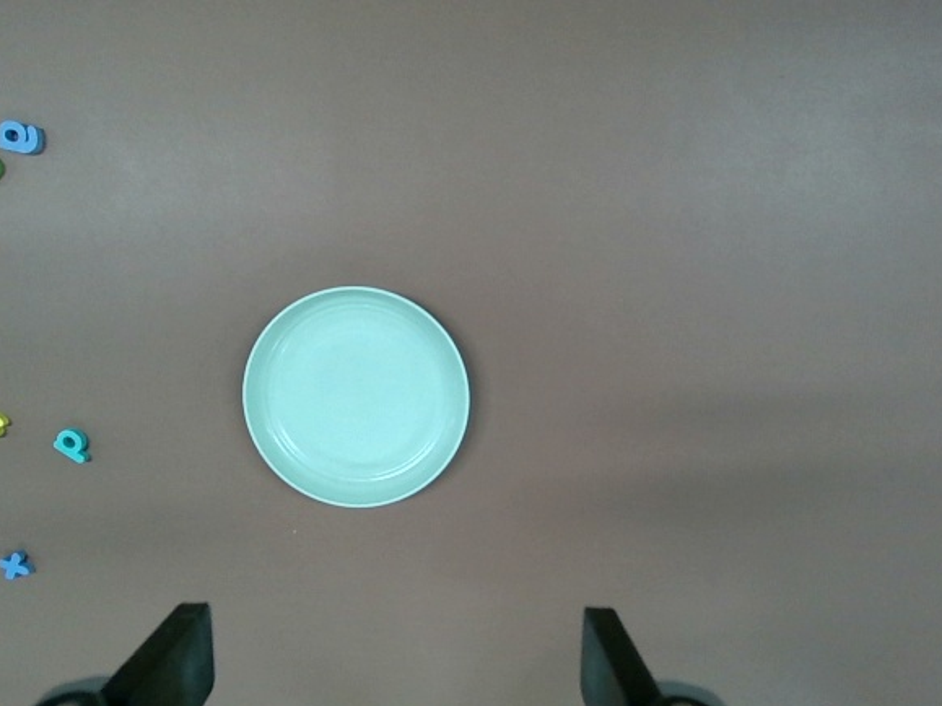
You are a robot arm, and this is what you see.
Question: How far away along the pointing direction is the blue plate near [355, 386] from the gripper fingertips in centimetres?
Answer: 41.4 cm

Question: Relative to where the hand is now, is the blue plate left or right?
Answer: left

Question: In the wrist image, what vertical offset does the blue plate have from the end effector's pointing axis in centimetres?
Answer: up by 1.8 cm

